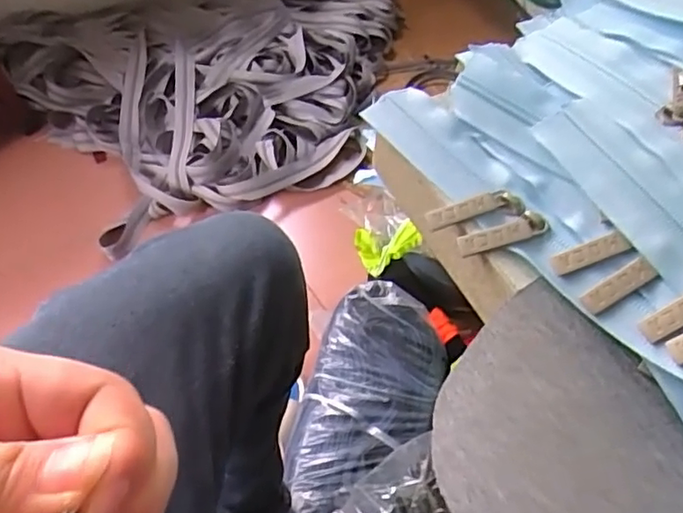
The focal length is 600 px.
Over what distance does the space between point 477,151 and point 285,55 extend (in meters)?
1.099

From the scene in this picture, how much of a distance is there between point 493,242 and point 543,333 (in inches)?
1.71

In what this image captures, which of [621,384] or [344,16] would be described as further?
[344,16]

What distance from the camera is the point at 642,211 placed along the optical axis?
0.234 m

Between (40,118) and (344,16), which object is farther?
(344,16)

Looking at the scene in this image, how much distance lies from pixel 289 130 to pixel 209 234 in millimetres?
803

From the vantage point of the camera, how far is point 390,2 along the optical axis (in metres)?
1.549

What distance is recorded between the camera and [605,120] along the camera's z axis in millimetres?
261

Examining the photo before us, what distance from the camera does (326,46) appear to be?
1340mm

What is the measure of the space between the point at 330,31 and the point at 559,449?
1.285 meters

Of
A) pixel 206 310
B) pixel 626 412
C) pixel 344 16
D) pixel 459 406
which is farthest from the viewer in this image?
pixel 344 16

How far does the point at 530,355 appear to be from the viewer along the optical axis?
234 mm

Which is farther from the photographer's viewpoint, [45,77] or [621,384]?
[45,77]

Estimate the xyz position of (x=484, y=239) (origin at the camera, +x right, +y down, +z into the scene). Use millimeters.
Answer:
(61, -7, 255)

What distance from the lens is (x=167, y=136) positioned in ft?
3.971

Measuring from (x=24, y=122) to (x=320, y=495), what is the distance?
0.964 m

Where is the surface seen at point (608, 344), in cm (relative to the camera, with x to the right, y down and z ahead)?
(10.4, 3.4, 23.3)

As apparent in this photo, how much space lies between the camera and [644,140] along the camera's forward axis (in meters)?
0.244

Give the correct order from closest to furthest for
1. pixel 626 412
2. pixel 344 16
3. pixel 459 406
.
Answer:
pixel 626 412 → pixel 459 406 → pixel 344 16

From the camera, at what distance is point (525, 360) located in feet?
0.769

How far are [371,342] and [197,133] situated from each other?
0.556 meters

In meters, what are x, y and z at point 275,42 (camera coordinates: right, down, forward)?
(-0.143, -0.466, 1.306)

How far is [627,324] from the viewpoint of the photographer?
22.7cm
